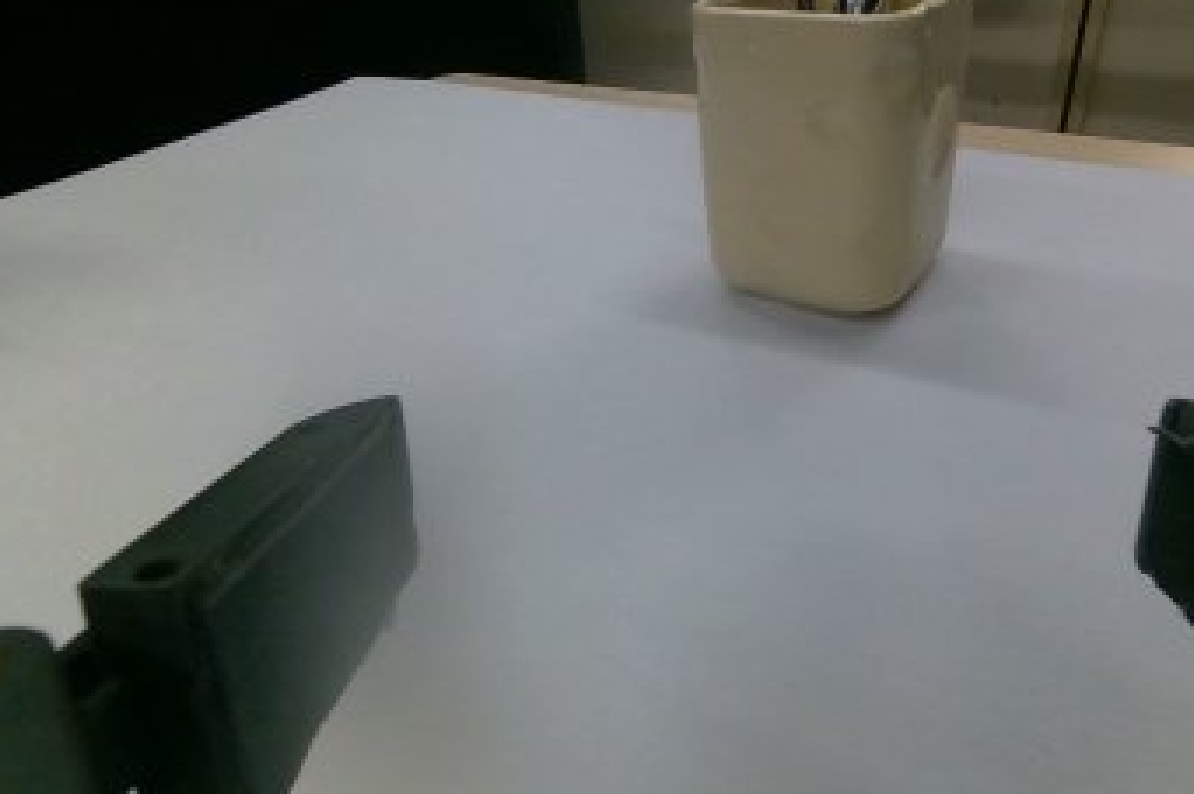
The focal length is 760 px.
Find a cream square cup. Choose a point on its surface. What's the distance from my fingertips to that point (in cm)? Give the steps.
Where the fingertips would meet: pixel (766, 417), depth ≈ 11.2 cm
Cream square cup: pixel (828, 85), depth ≈ 23.8 cm
Ahead = object depth - fingertip depth = 23.8 - 11.2 = 12.6 cm
Right of the fingertips ≈ 2.9 cm
Down from the fingertips ≈ -9.7 cm
Total distance = √(ahead² + right² + down²) = √(12.6² + 2.9² + (-9.7)²) = 16.2 cm
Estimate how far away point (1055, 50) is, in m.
1.344
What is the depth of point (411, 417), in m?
0.264
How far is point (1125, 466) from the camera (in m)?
0.217
